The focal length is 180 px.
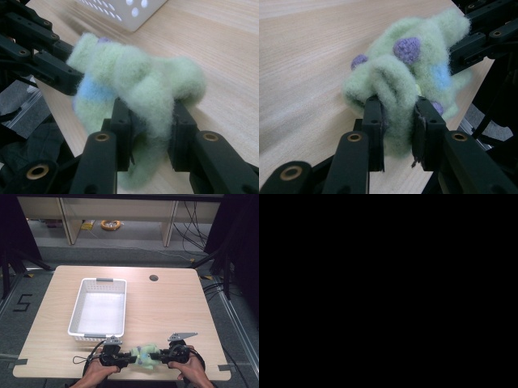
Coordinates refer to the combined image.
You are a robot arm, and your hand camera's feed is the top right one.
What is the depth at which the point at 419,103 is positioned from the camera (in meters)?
0.091

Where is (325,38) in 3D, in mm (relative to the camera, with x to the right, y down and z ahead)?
(-59, -55, 162)

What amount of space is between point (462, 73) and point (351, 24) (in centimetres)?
12.5

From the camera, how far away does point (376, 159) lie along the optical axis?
7.6 centimetres

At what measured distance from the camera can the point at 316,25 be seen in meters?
0.164

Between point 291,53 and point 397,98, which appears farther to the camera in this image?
point 291,53

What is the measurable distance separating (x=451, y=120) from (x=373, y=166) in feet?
0.464

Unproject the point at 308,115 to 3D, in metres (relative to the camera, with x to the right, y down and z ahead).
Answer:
(-0.057, 0.013, 0.122)

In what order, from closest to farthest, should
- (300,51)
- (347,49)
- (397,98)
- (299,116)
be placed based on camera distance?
(397,98), (299,116), (300,51), (347,49)

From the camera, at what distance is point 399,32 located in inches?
4.89

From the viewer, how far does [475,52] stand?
0.399 feet

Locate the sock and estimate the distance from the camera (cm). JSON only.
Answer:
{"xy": [408, 76], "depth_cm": 9.3}

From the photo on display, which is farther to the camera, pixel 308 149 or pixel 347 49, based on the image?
pixel 347 49

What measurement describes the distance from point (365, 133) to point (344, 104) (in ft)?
0.254

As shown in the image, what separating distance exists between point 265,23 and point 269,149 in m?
0.103

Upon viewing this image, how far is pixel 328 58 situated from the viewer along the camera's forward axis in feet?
0.504

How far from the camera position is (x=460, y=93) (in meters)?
0.232

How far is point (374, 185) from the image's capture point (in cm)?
12.4
